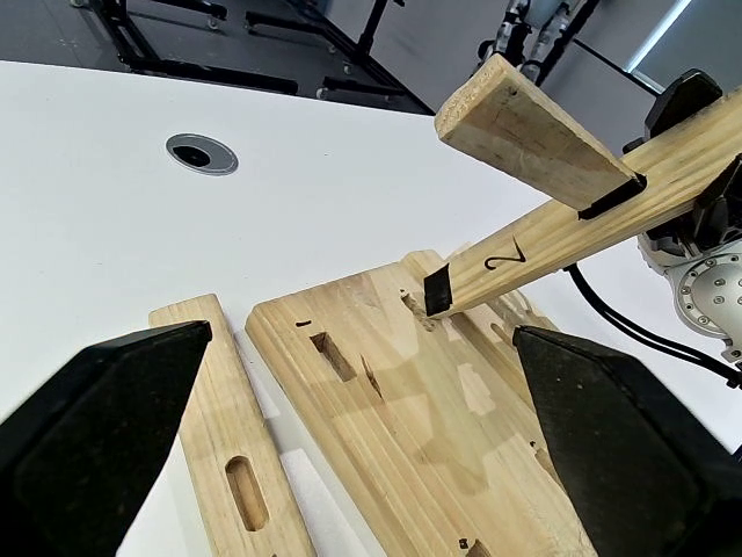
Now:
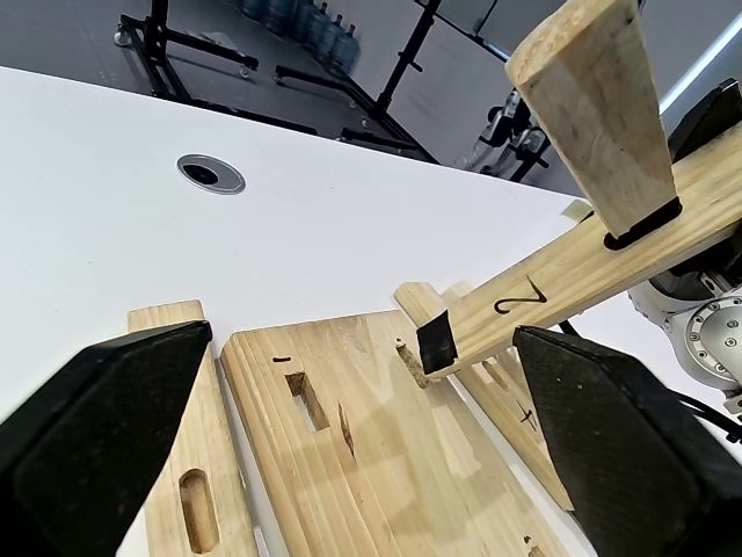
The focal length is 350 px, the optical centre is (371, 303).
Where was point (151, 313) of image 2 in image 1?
[171, 311]
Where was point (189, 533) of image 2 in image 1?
[241, 514]
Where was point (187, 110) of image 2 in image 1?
[166, 85]
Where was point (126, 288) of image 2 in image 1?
[140, 286]
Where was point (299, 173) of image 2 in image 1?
[291, 143]
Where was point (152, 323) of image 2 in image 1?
[173, 320]
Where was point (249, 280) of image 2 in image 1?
[257, 265]
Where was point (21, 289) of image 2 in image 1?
[38, 299]
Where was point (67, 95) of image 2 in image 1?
[42, 83]
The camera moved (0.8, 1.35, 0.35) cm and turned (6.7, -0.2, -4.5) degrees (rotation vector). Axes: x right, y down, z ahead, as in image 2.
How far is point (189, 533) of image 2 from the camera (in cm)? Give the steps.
Match in image 1: (241, 514)
Lens distortion: small
Without the rotation = (241, 514) rotated by (-6.7, 0.2, 4.5) degrees = (213, 562)
Shift in y = 562 - 533 = 29 px
Pixels from centre = 562 - 303 = 259 px
Depth = (focal length · move down - pixels from centre · move ahead) / shift = (350 · 1.35 - 259 · 0.35) / 29 = (472.5 - 90.65) / 29 = 381.85 / 29 = 13.2 cm
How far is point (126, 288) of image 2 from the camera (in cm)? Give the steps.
Match in image 1: (140, 286)
Lens distortion: small
Without the rotation = (140, 286) rotated by (-6.7, 0.2, 4.5) degrees = (143, 309)
Shift in y = 309 - 288 = 21 px
Pixels from centre = 309 - 303 = 6 px
Depth = (focal length · move down - pixels from centre · move ahead) / shift = (350 · 1.35 - 6 · 0.35) / 21 = (472.5 - 2.1) / 21 = 470.4 / 21 = 22.4 cm
